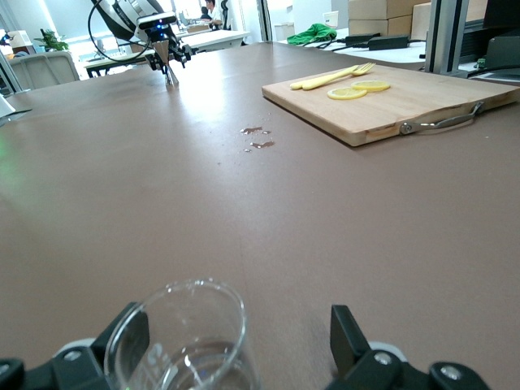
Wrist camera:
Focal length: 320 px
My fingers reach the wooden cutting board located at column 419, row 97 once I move 22 cm right, 16 cm up and 27 cm forward.
